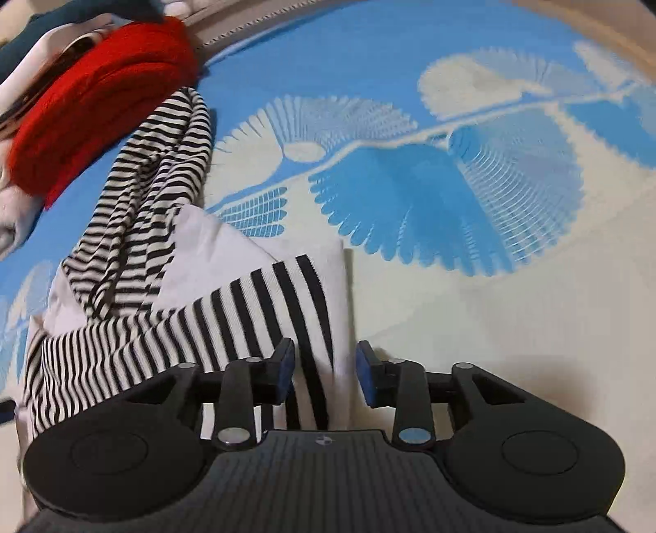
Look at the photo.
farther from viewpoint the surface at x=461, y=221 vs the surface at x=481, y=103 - The surface at x=481, y=103
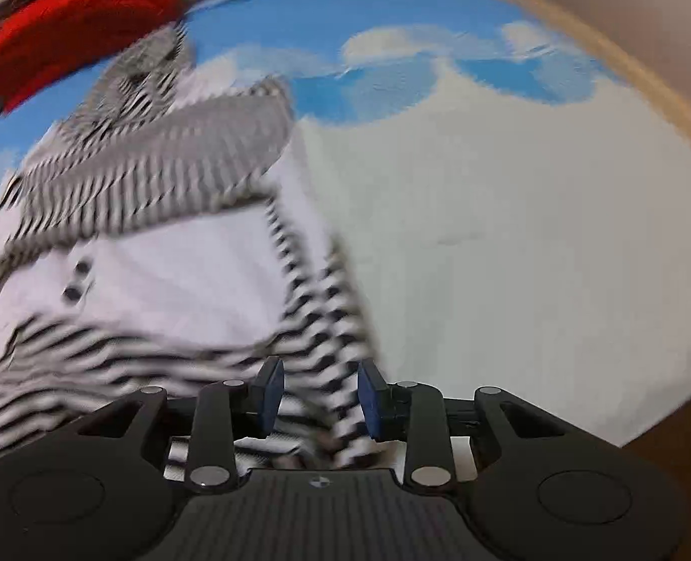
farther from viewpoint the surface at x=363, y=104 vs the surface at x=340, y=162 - The surface at x=363, y=104
